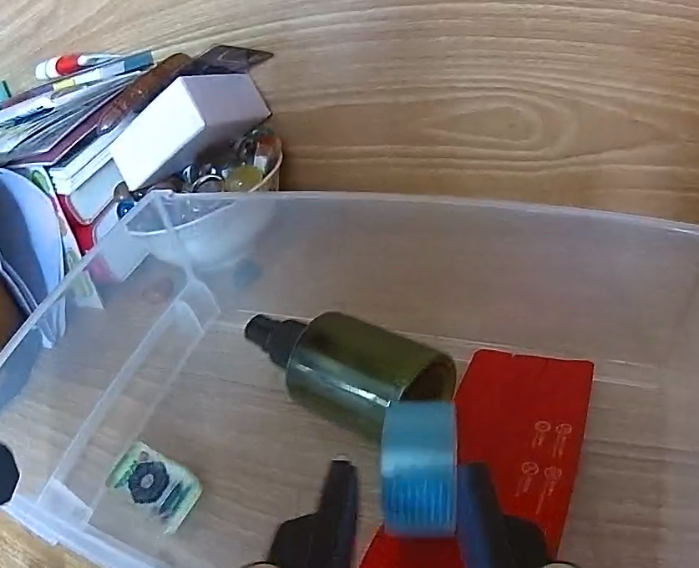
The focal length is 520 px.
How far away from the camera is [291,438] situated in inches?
8.30

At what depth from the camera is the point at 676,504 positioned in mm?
146

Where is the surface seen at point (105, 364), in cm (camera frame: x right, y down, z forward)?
(-11.8, 3.5, 22.7)

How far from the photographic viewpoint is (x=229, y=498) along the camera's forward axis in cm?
19.2

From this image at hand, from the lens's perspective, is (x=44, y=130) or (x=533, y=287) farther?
(x=44, y=130)

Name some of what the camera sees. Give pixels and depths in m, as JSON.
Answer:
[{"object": "red flat box", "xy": [525, 433], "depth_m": 0.175}, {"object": "dark green bottle", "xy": [358, 374], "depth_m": 0.180}]

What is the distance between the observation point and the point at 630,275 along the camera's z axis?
0.18 meters

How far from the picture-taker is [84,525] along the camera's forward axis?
194 millimetres

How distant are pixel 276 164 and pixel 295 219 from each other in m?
0.09

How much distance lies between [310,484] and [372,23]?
24.1 cm

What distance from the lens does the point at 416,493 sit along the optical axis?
0.12 meters

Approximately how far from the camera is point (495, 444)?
0.17 meters

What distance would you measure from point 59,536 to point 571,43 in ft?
0.98

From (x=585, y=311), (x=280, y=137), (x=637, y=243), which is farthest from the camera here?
(x=280, y=137)

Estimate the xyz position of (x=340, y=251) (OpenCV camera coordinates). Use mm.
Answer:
(-4, -14, 226)

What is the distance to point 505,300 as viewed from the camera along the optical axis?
0.21 meters

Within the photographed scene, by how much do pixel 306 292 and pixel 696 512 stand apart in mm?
198

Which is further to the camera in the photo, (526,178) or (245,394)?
(526,178)
